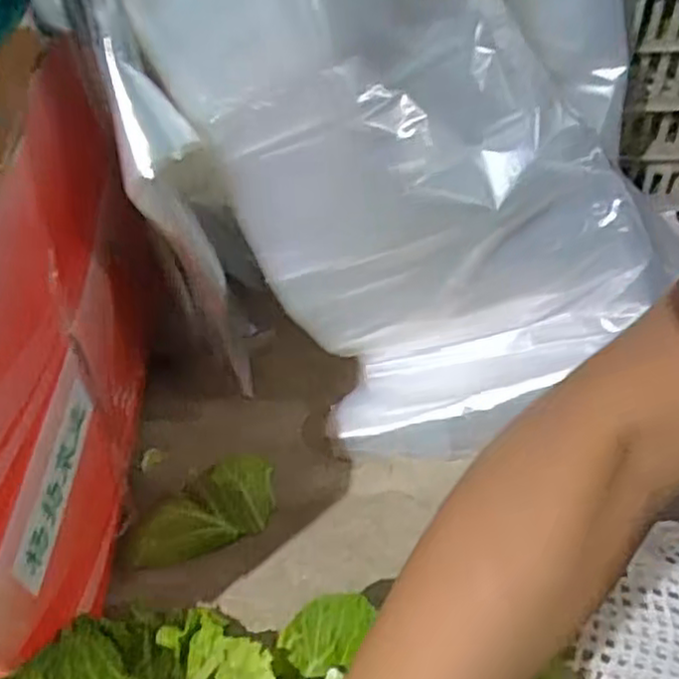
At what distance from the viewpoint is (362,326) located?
1.897ft

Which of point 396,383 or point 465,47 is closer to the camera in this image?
point 465,47

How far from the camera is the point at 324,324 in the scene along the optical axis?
1.920ft

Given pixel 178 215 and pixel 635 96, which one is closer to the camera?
pixel 178 215

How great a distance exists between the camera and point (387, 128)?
466mm

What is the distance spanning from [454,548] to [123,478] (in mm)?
366

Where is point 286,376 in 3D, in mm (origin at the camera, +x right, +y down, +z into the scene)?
(-51, 36, 687)

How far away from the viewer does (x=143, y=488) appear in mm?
583

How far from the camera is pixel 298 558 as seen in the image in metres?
0.554

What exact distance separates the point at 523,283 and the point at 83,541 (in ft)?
1.259

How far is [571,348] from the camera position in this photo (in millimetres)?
556

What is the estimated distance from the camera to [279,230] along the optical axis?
50.7cm

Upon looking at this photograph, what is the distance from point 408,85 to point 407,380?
9.92 inches

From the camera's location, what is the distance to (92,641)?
0.481 metres

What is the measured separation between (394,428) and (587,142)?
0.264 meters

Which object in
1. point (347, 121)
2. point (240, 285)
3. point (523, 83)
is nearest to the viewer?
point (347, 121)

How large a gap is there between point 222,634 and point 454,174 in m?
0.359

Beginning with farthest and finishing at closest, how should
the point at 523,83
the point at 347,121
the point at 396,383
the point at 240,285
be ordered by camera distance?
the point at 240,285 → the point at 396,383 → the point at 523,83 → the point at 347,121

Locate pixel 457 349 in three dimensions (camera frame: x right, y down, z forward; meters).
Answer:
(0.101, 0.009, 0.611)

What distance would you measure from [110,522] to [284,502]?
142 millimetres

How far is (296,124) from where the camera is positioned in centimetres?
46.2

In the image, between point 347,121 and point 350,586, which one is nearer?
point 347,121

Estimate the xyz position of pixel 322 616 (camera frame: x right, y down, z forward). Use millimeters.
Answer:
(-11, 185, 465)
